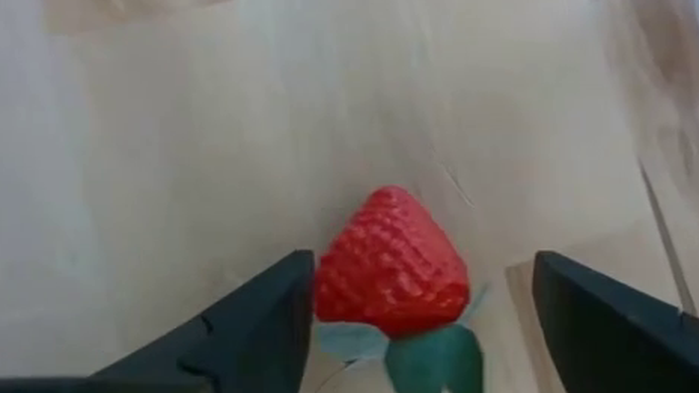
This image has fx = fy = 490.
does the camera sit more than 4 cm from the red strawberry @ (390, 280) Yes
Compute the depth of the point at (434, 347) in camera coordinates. 10.0 cm
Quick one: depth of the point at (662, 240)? 12.5 cm
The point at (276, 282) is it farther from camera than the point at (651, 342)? Yes
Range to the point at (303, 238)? 12.1 cm
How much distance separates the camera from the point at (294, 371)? 9.0 cm
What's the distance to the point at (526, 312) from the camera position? 12.3 cm
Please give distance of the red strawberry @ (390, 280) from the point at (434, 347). 1.7 cm
